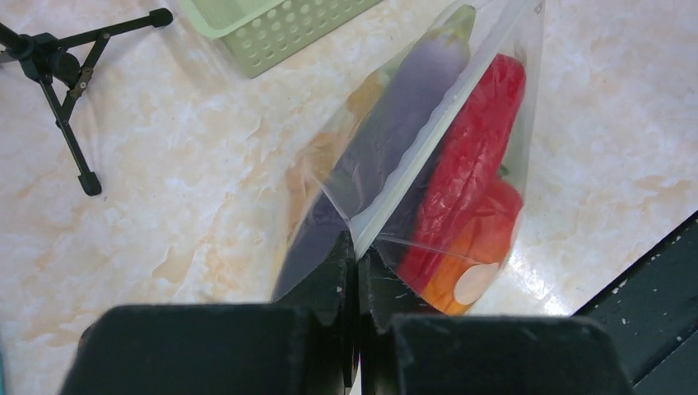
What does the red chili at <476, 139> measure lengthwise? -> Approximately 12.0cm
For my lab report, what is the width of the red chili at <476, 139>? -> Approximately 2.5cm
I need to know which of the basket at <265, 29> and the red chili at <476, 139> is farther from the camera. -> The basket
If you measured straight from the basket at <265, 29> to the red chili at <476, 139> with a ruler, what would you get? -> Approximately 22.4cm
